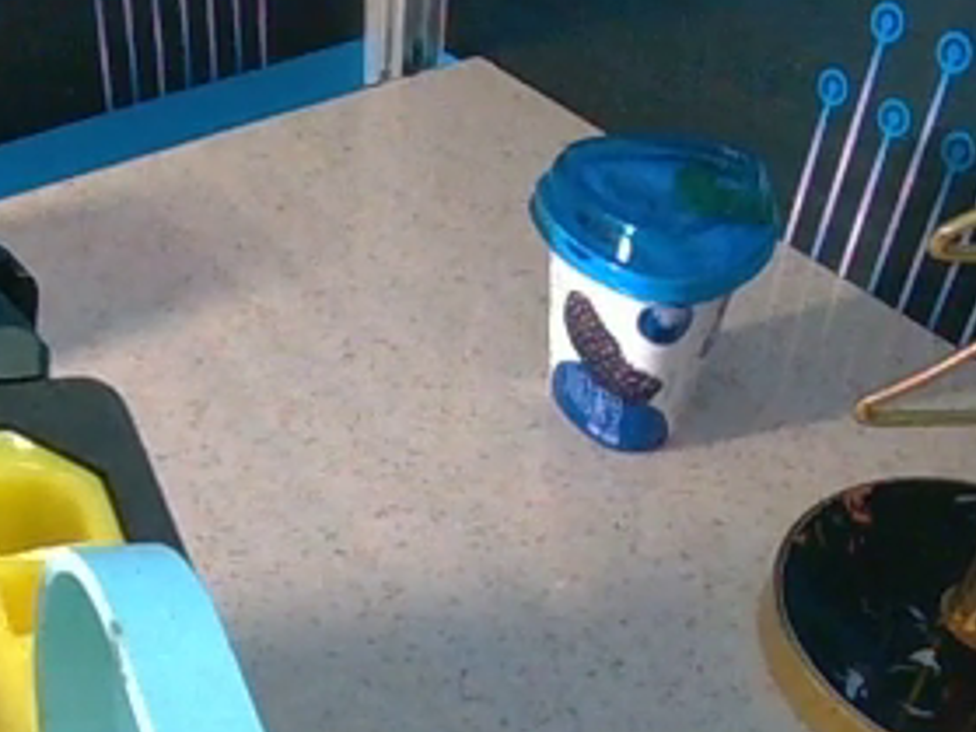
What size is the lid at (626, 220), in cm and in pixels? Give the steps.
Real size ≈ 9.5 cm
Opposite edges: (533, 220), (774, 220)
Size in pixels = 774 - 533 = 241 px
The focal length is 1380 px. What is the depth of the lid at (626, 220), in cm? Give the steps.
Depth = focal length · real size / size in pixels = 1380 · 9.5 / 241 = 54.4 cm
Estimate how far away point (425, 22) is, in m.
0.892
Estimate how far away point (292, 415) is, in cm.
61.3
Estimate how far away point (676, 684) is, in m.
0.499
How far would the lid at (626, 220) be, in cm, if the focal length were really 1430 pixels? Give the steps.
Depth = focal length · real size / size in pixels = 1430 · 9.5 / 241 = 56.4 cm
